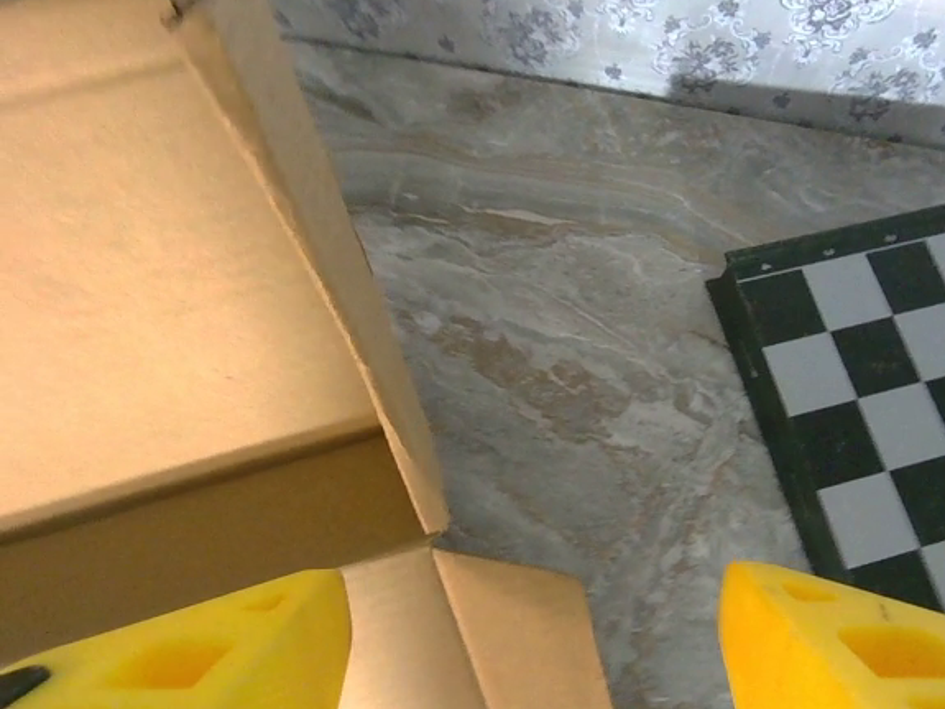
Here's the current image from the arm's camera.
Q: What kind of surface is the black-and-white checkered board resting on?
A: A grey marble-patterned surface
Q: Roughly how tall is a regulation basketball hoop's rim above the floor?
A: A regulation basketball rim is about 3.05 metres (10 feet) above the floor.
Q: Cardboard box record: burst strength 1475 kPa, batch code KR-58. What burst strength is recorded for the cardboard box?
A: The cardboard box's recorded burst strength is 1475 kPa.
Q: How much further along its pointing direction must the tool tip go to reach the level of the checkerboard at (904,403)? Report lengths in centimetres. Digits only.
A: 22.7
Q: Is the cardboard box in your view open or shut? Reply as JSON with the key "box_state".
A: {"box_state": "open"}
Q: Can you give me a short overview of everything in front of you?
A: A brown cardboard box takes up the left side of my view, and part of a black-and-white checkered board is on the right. Both are on a grey, marble-patterned surface, with a silvery floral-patterned covering along the top. My two yellow gripper fingers show at the bottom.
Q: Give me the side offset to the checkerboard at (904,403), measured from the fingertips. Report lengths in centimetres.
A: right by 20.2
